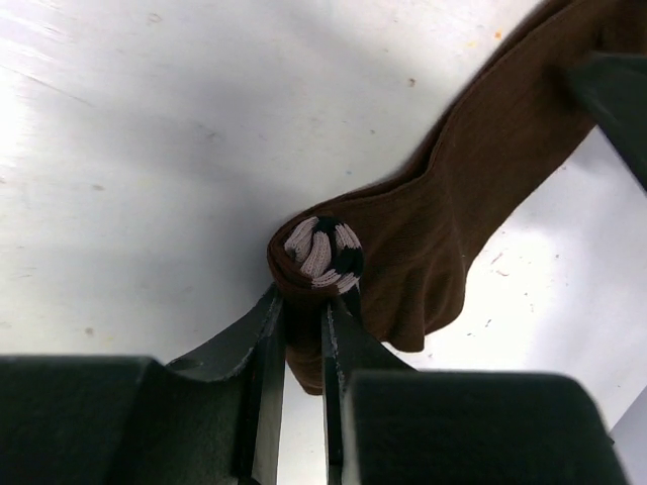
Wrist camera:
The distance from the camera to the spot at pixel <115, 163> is 11.2 centimeters.
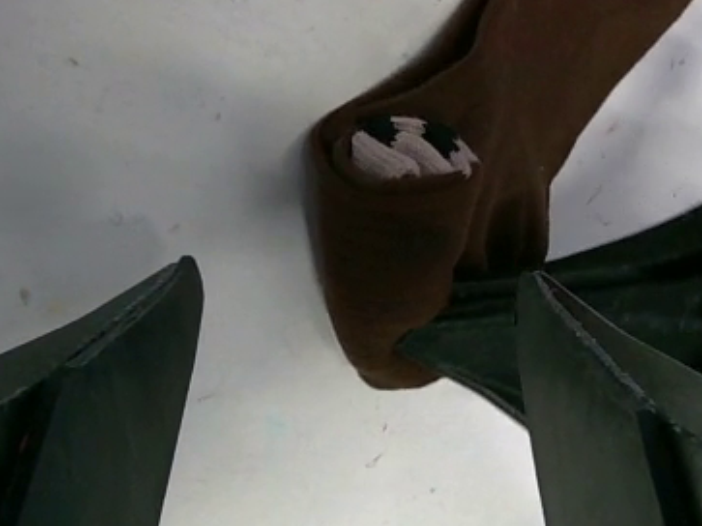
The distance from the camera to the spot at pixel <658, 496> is 7.3 centimeters.
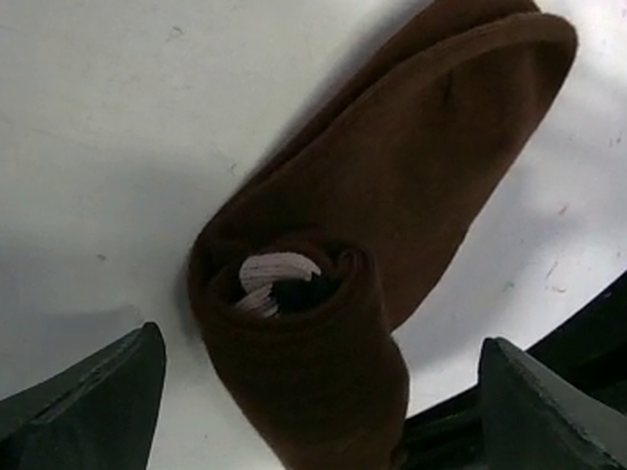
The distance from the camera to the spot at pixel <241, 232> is 16.5 centimeters.
